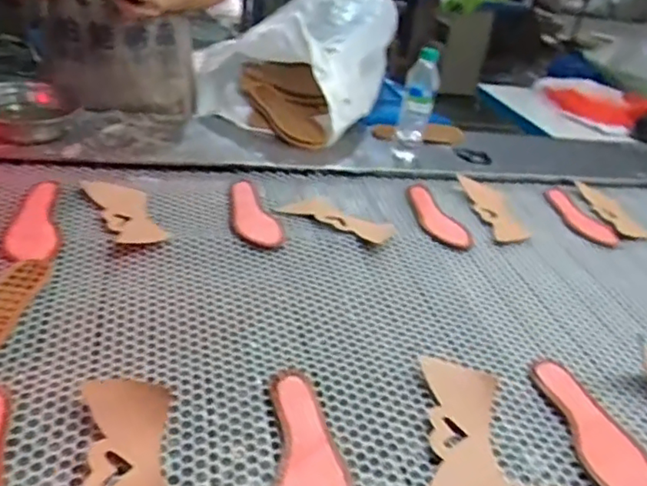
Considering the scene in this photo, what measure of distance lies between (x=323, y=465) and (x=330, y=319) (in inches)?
9.87

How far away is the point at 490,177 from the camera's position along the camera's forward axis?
121.9 cm

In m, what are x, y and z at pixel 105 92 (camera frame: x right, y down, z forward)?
(-0.419, -0.289, 1.136)

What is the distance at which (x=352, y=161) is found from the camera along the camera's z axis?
4.032ft

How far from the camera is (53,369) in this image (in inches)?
26.31

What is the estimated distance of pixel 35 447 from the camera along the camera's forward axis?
0.57 metres

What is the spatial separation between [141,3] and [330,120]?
1.373 ft

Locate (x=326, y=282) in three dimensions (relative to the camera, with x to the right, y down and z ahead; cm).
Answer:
(0.5, 5.9, 87.4)

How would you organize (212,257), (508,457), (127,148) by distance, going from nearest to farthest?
(508,457) < (212,257) < (127,148)

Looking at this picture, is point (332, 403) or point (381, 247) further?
point (381, 247)

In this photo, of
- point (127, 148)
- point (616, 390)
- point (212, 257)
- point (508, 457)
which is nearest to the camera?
point (508, 457)

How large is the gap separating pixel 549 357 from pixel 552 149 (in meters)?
0.96

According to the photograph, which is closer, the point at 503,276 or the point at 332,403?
the point at 332,403

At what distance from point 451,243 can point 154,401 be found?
0.57m

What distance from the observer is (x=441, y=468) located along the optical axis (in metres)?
0.61

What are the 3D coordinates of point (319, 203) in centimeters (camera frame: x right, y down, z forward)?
(-0.8, -7.1, 105.9)

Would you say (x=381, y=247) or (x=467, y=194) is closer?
(x=381, y=247)

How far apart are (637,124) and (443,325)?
126.9 cm

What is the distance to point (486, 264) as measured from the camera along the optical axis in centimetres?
97.9

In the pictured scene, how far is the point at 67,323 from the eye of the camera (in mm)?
725

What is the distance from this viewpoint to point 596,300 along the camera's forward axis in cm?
95.0

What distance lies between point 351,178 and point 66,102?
0.56m

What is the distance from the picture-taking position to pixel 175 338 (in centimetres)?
73.3
